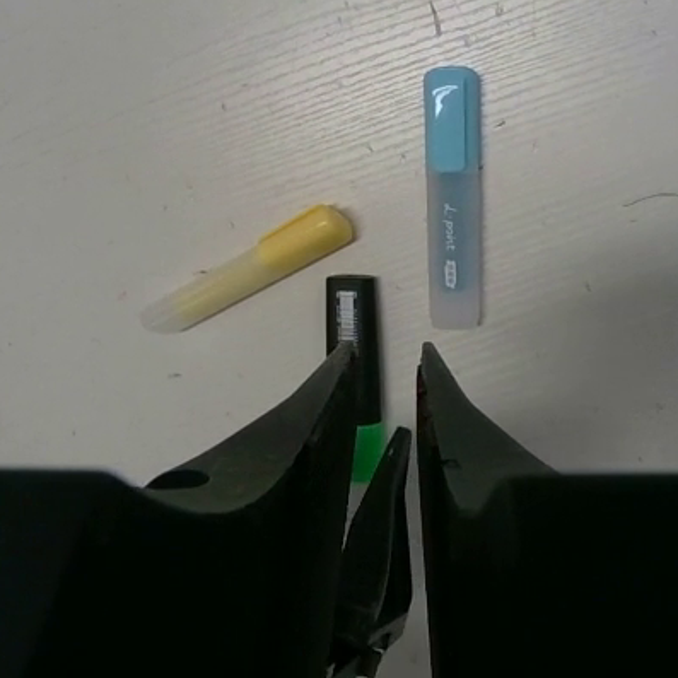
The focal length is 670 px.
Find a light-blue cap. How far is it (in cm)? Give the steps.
Pixel: (451, 86)
Opposite edges: (450, 67), (454, 171)
Size in the image = √((454 - 450)² + (171 - 67)²) = 104 px
True size ≈ 4.5 cm
Depth = focal length × true size / size in the image = 670 × 4.5 / 104 = 29.0 cm
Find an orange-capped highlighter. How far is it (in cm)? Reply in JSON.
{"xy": [315, 234], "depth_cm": 31.1}
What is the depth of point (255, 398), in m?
0.36
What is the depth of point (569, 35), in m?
0.29
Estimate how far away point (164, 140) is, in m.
0.34
